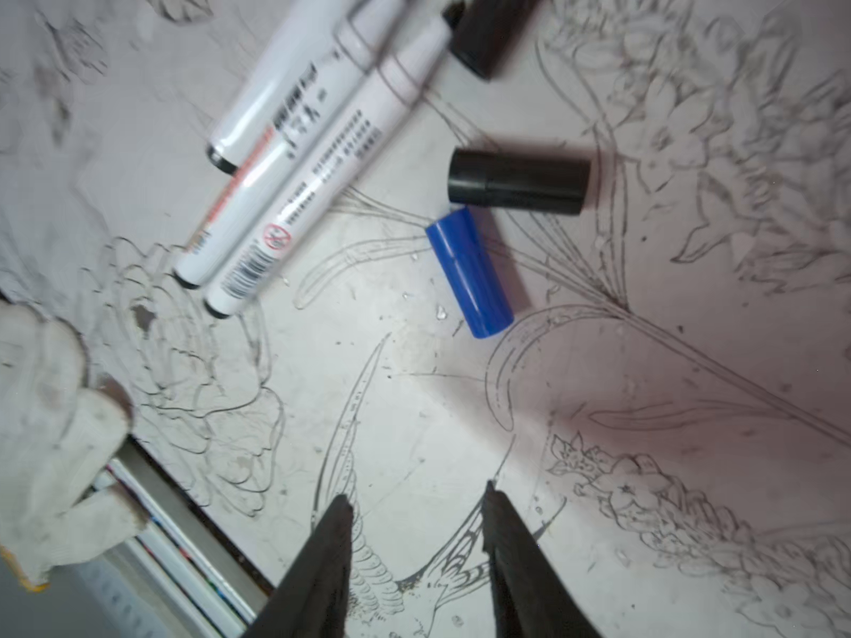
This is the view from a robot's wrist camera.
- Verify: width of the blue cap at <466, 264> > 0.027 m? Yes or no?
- no
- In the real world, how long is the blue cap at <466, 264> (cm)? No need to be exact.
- approx. 3 cm
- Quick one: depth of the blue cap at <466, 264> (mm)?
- approx. 100 mm
